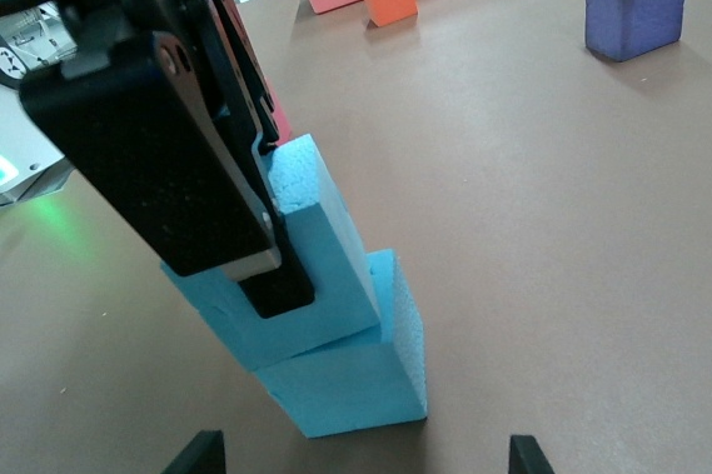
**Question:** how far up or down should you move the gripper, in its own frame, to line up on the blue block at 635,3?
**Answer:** Go 24.7 centimeters up.

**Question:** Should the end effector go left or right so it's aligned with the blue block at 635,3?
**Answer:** From what I can see, right.

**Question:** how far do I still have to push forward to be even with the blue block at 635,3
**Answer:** 25.3 centimeters forward.

